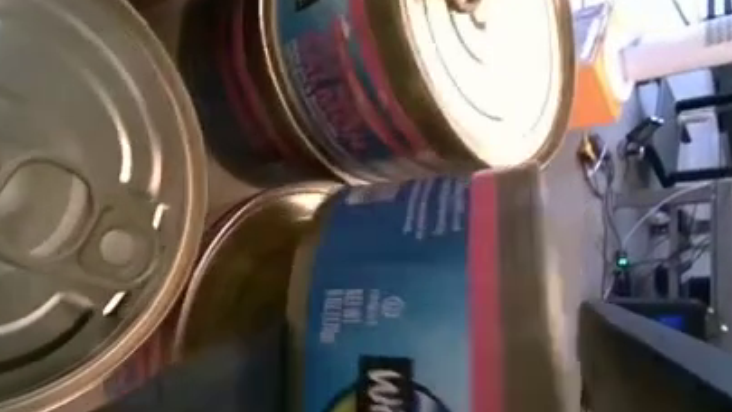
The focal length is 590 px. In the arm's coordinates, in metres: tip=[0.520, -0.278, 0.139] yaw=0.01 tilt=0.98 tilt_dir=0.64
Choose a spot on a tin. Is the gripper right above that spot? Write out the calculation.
Tin: pixel (405, 358)
Where the gripper would land: (267, 323)
Error right in the image ≈ -0.021 m (as if seen from straight overhead; perspective puts the point's pixel right of the landing spot)
Error up in the image ≈ -0.004 m
Image right, in the arm's axes = (cos(yaw), sin(yaw)) = (cos(0.01), sin(0.01)) = (1.000, 0.010)
Image up, in the arm's axes = (-sin(yaw), cos(yaw)) = (-0.010, 1.000)
Move = error right · image right + error up · image up = -0.021 · (1.000, 0.010) + (-0.004) · (-0.010, 1.000) = (-0.021, -0.004) m
Target = tip + move = (0.520, -0.278) + (-0.021, -0.004) = (0.499, -0.282) m
Distance to move = √((-0.021)² + (-0.004)²) = 0.021 m
Lined up (within 0.02 m)? 0.021 ≥ 0.02, so no
